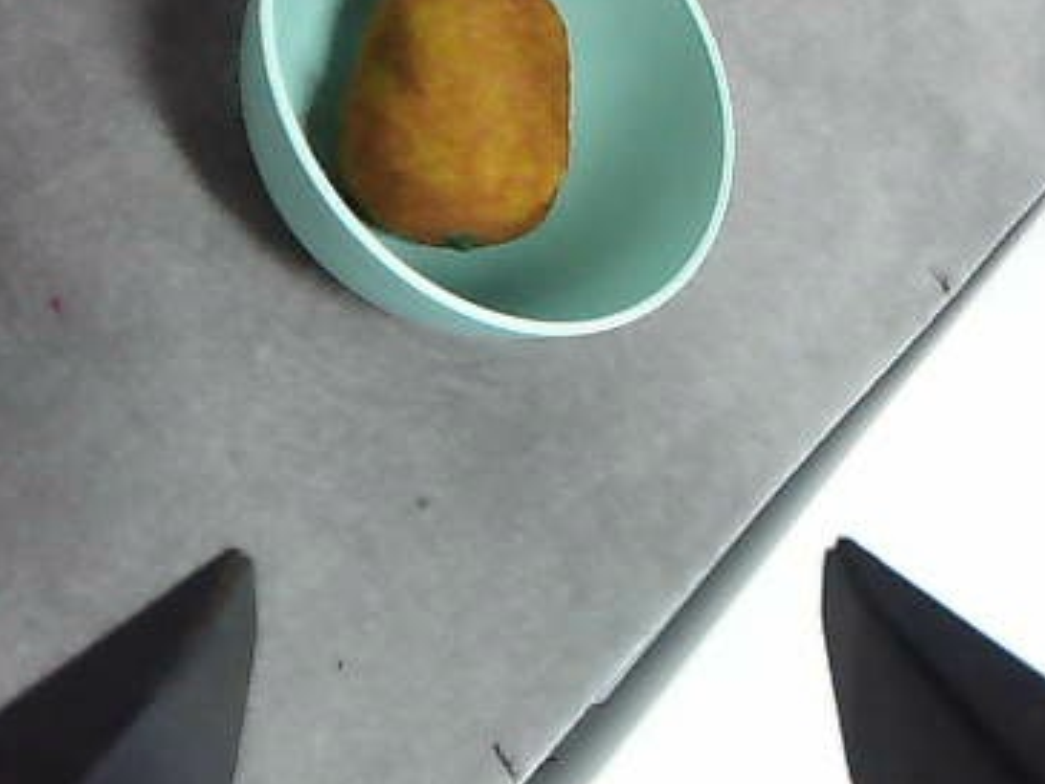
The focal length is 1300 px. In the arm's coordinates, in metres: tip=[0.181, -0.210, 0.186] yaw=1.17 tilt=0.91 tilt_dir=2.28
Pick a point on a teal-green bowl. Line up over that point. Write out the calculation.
Teal-green bowl: at (653, 67)
Going straight down, the gripper lands at: (128, 733)
Gap right in the image ≈ 0.102 m
Gap up in the image ≈ 0.162 m
Image right, in the arm's axes = (cos(yaw), sin(yaw)) = (cos(1.17), sin(1.17)) = (0.390, 0.921)
Image up, in the arm's axes = (-sin(yaw), cos(yaw)) = (-0.921, 0.390)
Move = gap right × image right + gap up × image up = 0.102 × (0.390, 0.921) + 0.162 × (-0.921, 0.390) = (-0.109, 0.157) m
New position = tip + move = (0.181, -0.210) + (-0.109, 0.157) = (0.072, -0.053) m
Distance to move = √((-0.109)² + 0.157²) = 0.191 m
Lined up before the move (within 0.02 m)? 0.191 ≥ 0.02, so no
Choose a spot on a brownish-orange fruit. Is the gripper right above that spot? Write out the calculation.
Brownish-orange fruit: at (457, 101)
Going straight down, the gripper lands at: (128, 733)
Gap right in the image ≈ 0.045 m
Gap up in the image ≈ 0.131 m
Image right, in the arm's axes = (cos(yaw), sin(yaw)) = (cos(1.17), sin(1.17)) = (0.390, 0.921)
Image up, in the arm's axes = (-sin(yaw), cos(yaw)) = (-0.921, 0.390)
Move = gap right × image right + gap up × image up = 0.045 × (0.390, 0.921) + 0.131 × (-0.921, 0.390) = (-0.103, 0.093) m
New position = tip + move = (0.181, -0.210) + (-0.103, 0.093) = (0.078, -0.117) m
Distance to move = √((-0.103)² + 0.093²) = 0.139 m
Lined up (within 0.02 m)? 0.139 ≥ 0.02, so no
